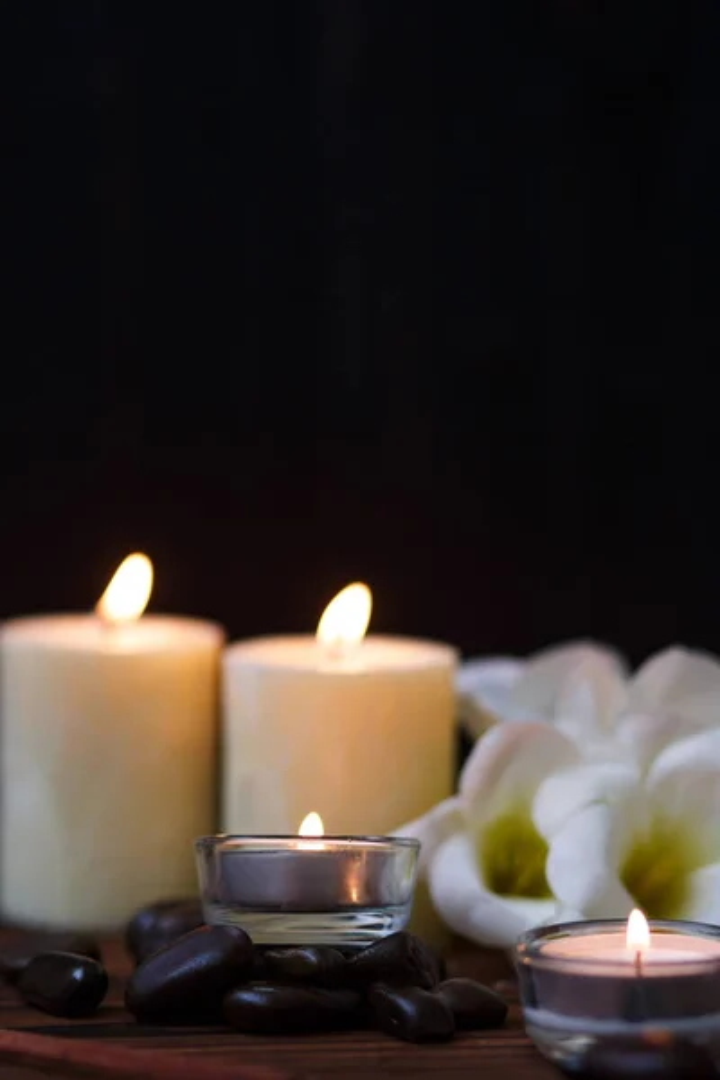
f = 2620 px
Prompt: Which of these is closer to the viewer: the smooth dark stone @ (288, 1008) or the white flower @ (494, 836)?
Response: the smooth dark stone

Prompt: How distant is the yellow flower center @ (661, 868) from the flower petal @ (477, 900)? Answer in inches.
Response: ~1.9 inches

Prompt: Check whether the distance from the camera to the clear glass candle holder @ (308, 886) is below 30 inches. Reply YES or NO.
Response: YES

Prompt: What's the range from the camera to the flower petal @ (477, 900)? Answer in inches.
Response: ~25.3 inches

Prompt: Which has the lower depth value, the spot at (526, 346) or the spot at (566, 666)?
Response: the spot at (566, 666)

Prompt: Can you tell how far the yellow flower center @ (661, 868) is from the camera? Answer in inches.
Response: ~25.9 inches

